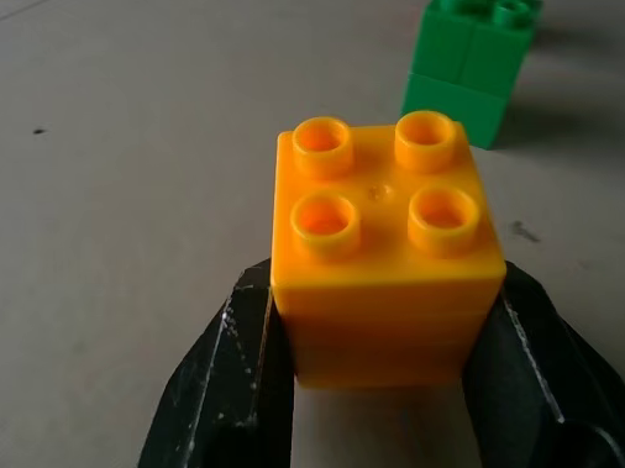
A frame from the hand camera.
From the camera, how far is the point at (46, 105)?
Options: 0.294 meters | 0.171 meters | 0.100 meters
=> 0.171 meters
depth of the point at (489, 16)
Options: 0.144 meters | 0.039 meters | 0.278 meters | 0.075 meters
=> 0.144 meters
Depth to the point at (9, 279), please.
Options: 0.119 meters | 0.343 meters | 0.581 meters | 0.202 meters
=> 0.119 meters
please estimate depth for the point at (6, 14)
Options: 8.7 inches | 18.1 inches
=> 8.7 inches
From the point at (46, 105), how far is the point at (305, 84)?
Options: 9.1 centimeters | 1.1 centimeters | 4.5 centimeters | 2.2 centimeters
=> 9.1 centimeters
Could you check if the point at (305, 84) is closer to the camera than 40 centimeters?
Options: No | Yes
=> Yes
